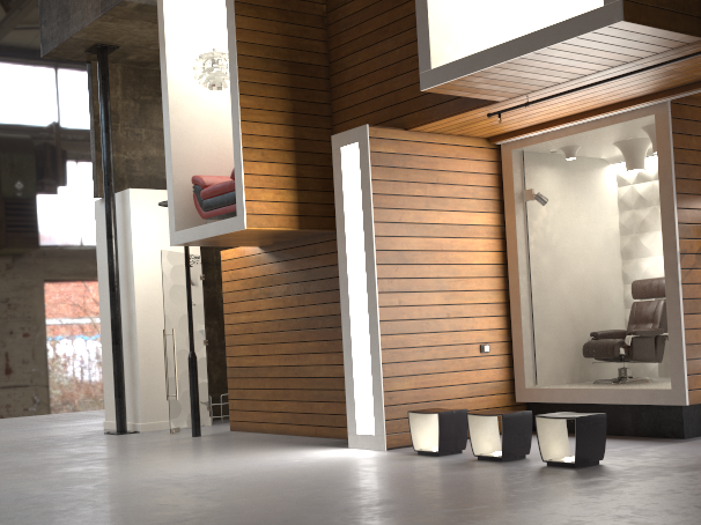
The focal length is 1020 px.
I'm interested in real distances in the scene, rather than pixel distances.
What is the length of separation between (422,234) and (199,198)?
8.84ft

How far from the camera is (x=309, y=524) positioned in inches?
231

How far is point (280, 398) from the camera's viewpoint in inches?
465

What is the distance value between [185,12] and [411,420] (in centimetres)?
554

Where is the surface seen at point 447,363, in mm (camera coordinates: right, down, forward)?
(953, 1003, 10133)

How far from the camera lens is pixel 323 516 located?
612 cm

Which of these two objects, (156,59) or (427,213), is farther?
(156,59)

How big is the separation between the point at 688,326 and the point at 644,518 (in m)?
3.94

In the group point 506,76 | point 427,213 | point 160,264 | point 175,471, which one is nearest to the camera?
point 506,76

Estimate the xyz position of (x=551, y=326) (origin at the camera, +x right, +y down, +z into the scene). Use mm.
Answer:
(2106, 679, 10838)

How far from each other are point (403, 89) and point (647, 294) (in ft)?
11.1

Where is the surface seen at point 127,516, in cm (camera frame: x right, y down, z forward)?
(-143, 163, 647)

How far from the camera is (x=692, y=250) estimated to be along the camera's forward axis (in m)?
9.28

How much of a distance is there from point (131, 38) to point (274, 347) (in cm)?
452

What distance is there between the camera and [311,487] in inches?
290

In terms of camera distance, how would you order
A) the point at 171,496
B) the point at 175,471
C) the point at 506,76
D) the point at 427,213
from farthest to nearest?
the point at 427,213
the point at 175,471
the point at 506,76
the point at 171,496

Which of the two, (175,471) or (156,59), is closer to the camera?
(175,471)

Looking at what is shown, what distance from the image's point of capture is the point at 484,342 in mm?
10497

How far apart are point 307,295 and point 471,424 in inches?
131

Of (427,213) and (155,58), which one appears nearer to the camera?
(427,213)

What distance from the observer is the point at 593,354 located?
34.9ft

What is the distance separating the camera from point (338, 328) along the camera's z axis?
10.9 m

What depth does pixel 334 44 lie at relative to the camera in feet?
36.1
